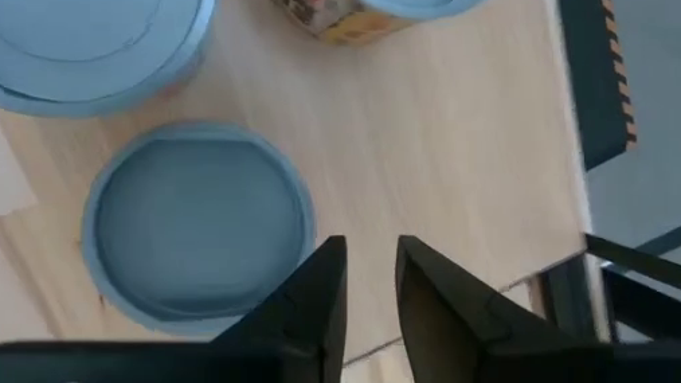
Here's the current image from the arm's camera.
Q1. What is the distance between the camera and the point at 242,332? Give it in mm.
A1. Approximately 62 mm.

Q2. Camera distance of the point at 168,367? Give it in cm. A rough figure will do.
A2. Approximately 4 cm.

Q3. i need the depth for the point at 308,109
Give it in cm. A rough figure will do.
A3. Approximately 18 cm.

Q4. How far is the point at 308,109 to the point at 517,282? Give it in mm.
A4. Approximately 138 mm.

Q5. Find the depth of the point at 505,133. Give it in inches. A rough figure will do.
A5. Approximately 8 in.

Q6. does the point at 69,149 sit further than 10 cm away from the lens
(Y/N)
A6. Y.

